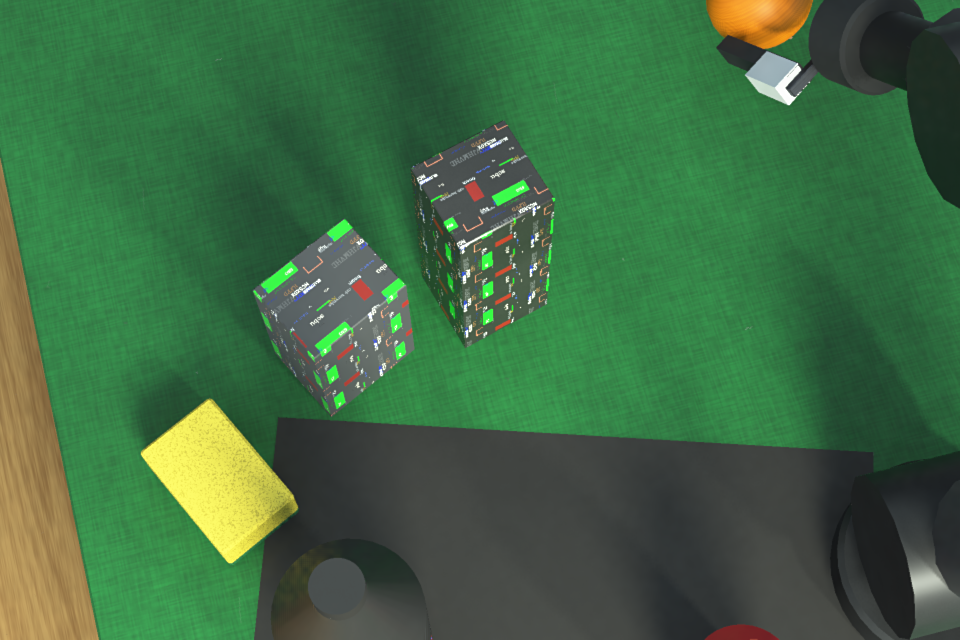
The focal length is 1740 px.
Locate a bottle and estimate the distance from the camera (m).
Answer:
(350,596), 0.905 m

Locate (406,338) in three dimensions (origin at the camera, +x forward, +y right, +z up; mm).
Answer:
(1249, -53, -13)

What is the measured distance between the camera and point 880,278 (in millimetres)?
1299

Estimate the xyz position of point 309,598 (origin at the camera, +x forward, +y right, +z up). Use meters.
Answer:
(0.932, -0.092, -0.150)

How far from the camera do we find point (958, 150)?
1029 mm

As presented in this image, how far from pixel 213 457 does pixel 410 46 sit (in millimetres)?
374

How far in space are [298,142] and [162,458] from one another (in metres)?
0.280

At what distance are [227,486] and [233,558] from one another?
0.170 ft

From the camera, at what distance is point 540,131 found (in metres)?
1.345

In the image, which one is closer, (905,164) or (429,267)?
(429,267)

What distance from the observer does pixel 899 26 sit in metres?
1.134

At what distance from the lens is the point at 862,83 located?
1174mm

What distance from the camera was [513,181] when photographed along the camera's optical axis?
3.676 feet

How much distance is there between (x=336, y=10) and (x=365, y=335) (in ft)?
1.082

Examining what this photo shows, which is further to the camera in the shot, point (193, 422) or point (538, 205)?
point (193, 422)

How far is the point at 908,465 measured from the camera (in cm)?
111.5

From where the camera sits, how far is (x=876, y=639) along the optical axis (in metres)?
1.182

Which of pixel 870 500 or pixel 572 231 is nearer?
pixel 870 500
